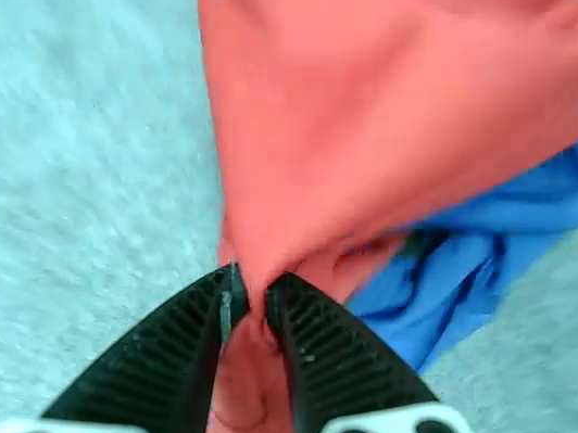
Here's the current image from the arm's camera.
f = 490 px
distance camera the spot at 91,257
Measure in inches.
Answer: Maybe 8.9 in.
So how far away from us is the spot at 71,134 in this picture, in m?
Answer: Its depth is about 0.208 m.
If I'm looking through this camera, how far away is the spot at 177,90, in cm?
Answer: Looks like 20.4 cm.
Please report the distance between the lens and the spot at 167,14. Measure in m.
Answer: That's 0.194 m.
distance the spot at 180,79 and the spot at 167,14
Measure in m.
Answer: approx 0.026 m
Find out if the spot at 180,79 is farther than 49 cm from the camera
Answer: No
